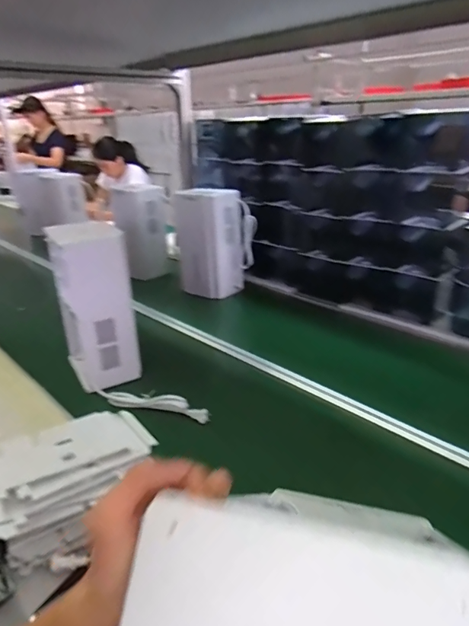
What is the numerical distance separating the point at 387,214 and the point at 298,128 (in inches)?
17.33

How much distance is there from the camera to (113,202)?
1.825 m

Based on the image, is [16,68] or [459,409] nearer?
[459,409]

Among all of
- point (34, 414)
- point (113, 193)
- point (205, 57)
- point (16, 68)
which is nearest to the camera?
point (34, 414)

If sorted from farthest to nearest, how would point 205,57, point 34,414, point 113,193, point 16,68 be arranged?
1. point 113,193
2. point 205,57
3. point 16,68
4. point 34,414

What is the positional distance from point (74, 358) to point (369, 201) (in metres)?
1.090

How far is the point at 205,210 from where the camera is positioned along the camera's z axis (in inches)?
64.19

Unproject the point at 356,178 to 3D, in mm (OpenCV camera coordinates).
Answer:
(420, -462, 1479)

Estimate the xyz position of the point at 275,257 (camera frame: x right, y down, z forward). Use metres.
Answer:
(0.164, -0.226, 1.737)

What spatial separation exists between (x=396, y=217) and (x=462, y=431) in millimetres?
754

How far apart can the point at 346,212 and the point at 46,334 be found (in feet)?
4.437

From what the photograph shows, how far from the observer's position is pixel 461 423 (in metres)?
1.048

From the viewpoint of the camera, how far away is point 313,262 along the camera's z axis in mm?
1680

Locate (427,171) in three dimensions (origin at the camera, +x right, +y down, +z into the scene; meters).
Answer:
(0.554, -0.405, 1.235)

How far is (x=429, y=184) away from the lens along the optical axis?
1.291m

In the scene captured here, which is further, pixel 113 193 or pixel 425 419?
pixel 113 193

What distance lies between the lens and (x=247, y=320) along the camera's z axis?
1.561 metres

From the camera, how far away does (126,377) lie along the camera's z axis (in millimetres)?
1098

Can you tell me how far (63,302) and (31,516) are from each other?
25.04 inches

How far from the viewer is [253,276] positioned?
1.777 meters

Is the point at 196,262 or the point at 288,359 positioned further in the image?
the point at 196,262

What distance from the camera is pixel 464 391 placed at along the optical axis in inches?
42.31

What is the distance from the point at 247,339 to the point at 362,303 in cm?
41.8
